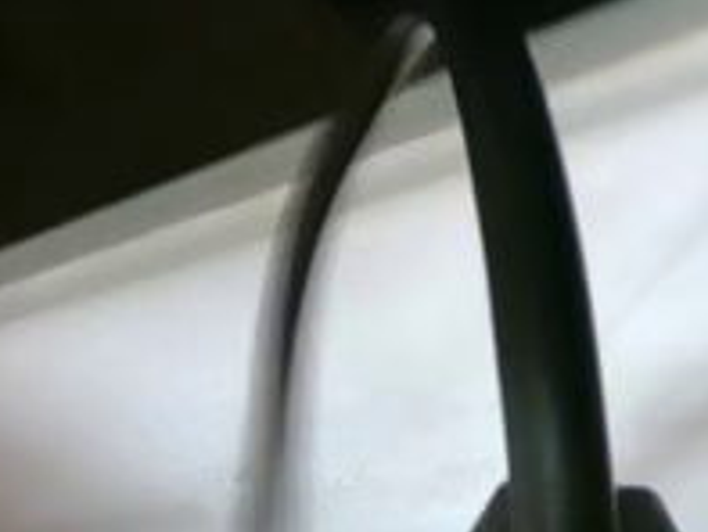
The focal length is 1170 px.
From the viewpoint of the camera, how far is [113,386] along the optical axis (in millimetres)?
893

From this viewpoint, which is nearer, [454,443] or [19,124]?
[454,443]

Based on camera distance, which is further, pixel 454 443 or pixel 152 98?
pixel 152 98

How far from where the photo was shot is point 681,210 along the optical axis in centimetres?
52.3

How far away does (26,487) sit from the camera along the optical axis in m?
1.10

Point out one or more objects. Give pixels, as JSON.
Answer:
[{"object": "thinner strand", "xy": [285, 372]}]

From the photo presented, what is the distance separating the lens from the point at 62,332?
85.9 centimetres

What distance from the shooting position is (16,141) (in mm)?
1415

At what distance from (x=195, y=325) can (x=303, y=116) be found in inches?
38.64

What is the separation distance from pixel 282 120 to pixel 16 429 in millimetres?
778

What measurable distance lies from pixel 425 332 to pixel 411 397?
2.83 inches

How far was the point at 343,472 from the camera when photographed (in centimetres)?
85.5

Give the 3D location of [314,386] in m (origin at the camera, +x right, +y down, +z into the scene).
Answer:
(-0.021, 0.076, 0.782)

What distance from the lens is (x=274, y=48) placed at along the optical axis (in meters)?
1.71

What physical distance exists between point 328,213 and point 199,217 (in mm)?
102

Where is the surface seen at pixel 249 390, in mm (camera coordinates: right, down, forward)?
(-64, 80, 819)

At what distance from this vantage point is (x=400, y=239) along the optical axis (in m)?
0.63

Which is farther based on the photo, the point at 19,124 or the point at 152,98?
the point at 152,98
